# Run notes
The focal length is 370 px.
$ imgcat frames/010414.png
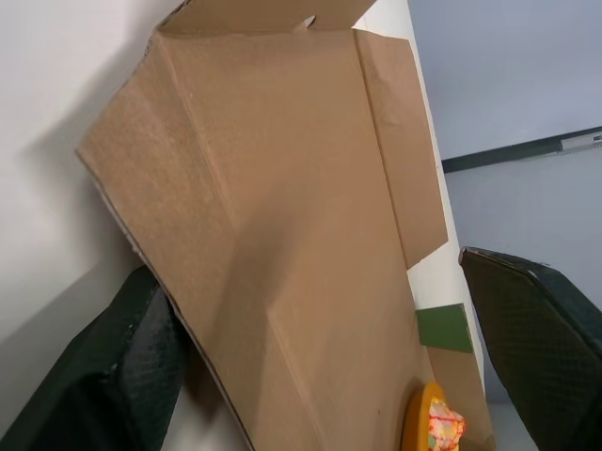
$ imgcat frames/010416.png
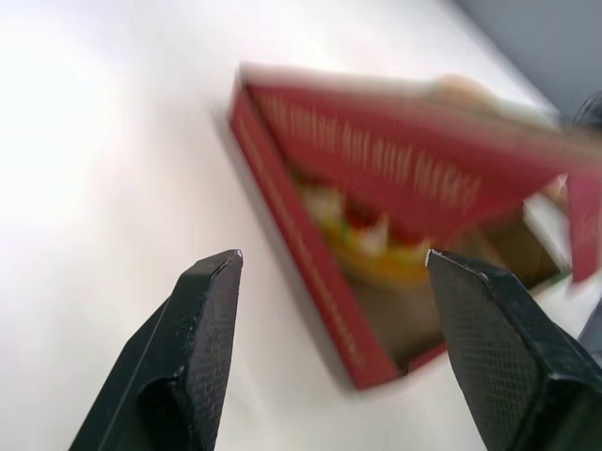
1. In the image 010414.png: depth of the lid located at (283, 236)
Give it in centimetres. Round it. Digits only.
14
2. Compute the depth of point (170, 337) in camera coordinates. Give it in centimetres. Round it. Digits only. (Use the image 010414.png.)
7
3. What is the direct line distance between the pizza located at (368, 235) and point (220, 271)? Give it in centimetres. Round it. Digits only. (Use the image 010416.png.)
16
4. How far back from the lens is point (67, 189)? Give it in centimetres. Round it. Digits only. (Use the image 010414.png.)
8
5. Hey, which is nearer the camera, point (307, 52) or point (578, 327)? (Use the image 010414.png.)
point (578, 327)
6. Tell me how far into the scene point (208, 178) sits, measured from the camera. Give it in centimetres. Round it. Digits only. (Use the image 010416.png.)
26
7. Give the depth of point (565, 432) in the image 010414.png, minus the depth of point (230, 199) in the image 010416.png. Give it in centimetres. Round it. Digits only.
-20
